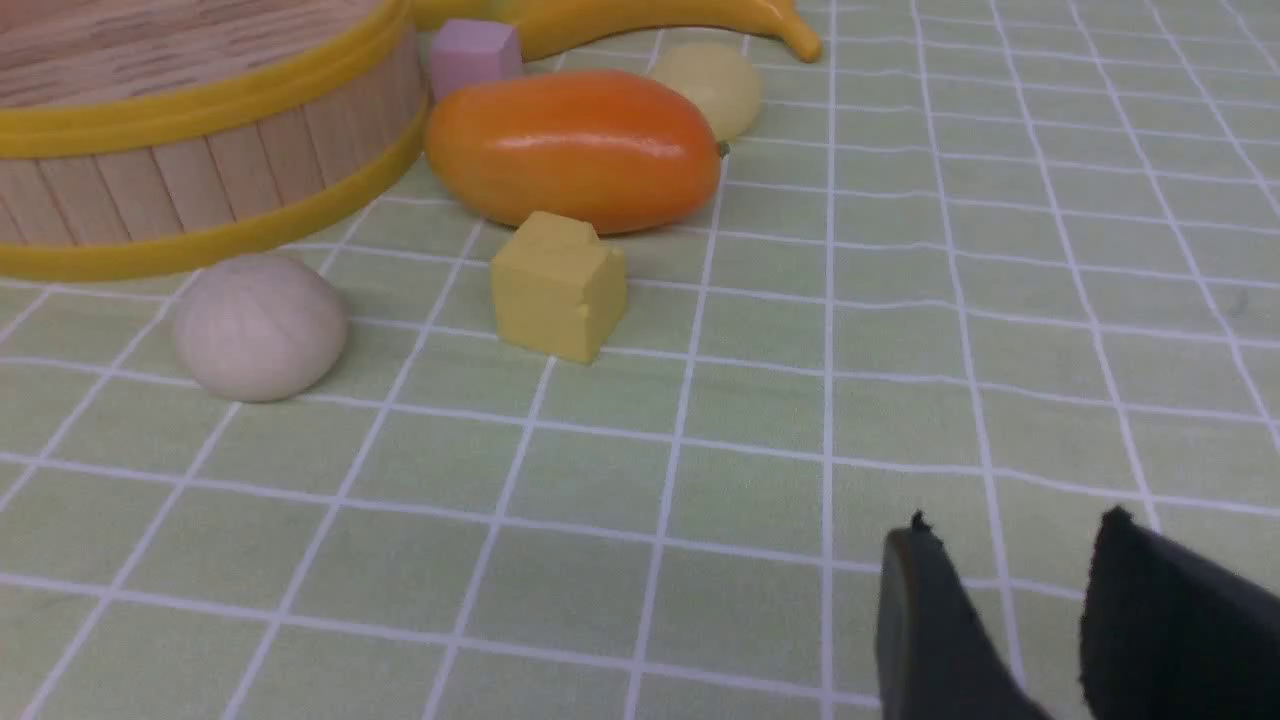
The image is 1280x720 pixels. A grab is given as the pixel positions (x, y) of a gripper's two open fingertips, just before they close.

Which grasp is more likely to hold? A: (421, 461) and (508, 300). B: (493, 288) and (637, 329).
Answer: B

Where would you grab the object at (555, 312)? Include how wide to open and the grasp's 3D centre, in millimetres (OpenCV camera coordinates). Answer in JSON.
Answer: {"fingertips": [[502, 364], [651, 274]], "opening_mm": 70, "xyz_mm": [-27, -21, 318]}

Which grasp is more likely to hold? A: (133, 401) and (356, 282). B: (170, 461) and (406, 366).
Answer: A

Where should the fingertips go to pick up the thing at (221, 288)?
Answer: [[151, 386], [379, 315]]

